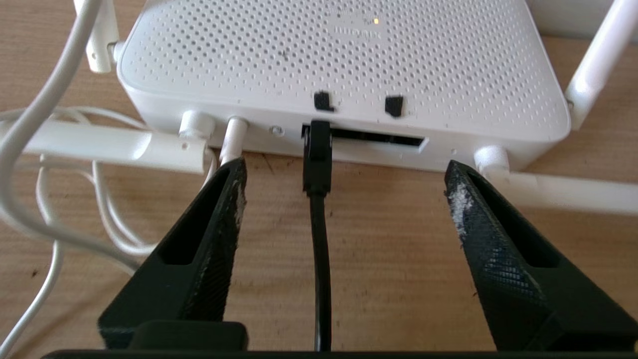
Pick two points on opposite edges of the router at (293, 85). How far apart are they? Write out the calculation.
Real size ≈ 19.8 cm
Edge pixels: (122, 85), (558, 85)
Apparent size = 558 − 122 = 436 px
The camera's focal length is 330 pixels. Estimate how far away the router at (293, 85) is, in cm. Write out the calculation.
Depth = focal length × real size ÷ apparent size = 330 × 19.8 ÷ 436 = 15.0 cm
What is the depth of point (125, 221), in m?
0.14
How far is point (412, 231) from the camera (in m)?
0.15
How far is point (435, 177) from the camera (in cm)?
16.8
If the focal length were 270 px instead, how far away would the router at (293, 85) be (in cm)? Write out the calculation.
Depth = focal length × real size ÷ apparent size = 270 × 19.8 ÷ 436 = 12.3 cm
